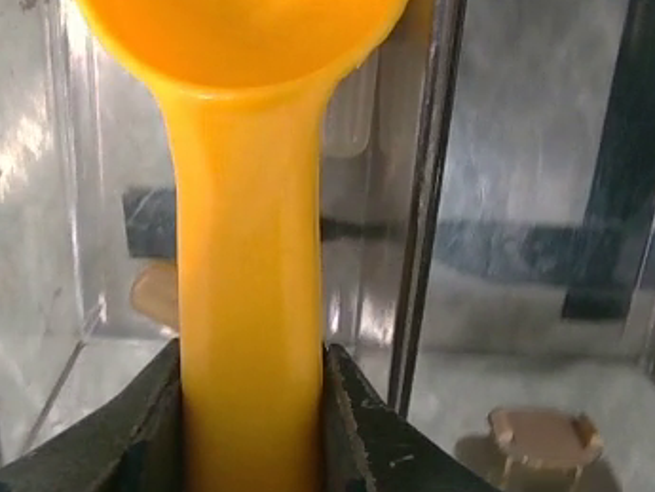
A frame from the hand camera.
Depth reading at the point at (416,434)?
~98 millimetres

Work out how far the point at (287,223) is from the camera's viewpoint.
~119 millimetres

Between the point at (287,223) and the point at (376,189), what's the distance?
~73 millimetres

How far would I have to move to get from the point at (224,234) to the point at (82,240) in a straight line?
~90 millimetres

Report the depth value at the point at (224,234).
~118 millimetres

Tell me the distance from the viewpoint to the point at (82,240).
~193 millimetres

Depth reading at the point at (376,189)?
~189 millimetres

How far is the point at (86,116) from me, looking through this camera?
~180 millimetres

